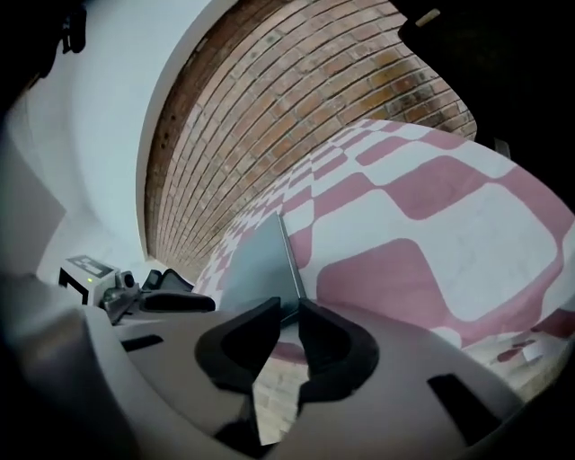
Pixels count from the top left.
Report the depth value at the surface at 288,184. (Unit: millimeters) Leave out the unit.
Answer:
402
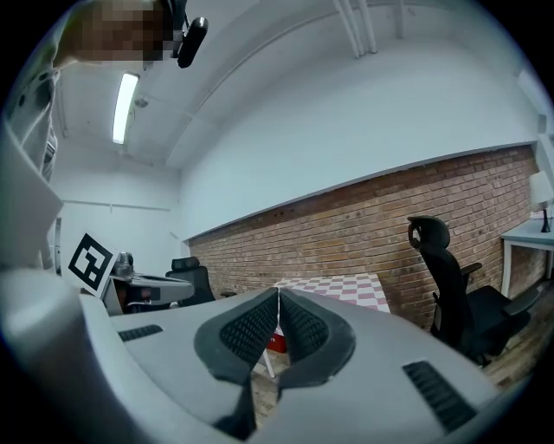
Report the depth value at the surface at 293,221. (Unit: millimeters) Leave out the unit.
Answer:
1183
